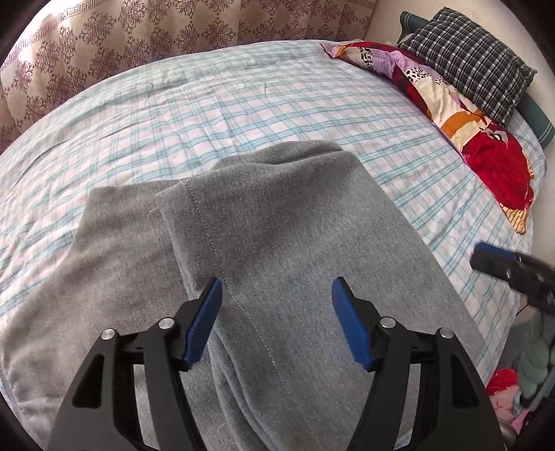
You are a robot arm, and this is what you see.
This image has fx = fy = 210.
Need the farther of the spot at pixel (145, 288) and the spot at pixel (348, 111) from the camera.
The spot at pixel (348, 111)
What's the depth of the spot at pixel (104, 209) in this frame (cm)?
14.1 cm
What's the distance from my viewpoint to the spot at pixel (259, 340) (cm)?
12.0 cm
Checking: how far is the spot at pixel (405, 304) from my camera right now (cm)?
13.6 cm
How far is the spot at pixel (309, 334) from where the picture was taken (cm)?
12.7 cm
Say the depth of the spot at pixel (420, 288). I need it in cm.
13.9 cm
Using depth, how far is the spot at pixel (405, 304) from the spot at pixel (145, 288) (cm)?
19.8 cm
